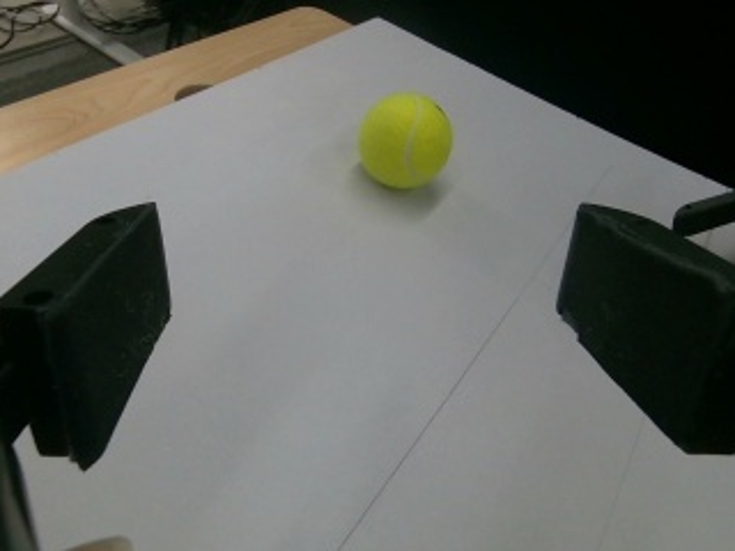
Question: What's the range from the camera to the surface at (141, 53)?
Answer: Estimated at 170.9 centimetres.

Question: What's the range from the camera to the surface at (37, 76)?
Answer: Estimated at 151.7 centimetres.

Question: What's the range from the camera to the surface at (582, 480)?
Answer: Estimated at 25.5 centimetres.

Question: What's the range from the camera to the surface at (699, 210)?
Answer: Estimated at 34.1 centimetres.

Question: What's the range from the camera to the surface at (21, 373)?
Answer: Estimated at 6.7 centimetres.

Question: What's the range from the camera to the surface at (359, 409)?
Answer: Estimated at 25.2 centimetres.

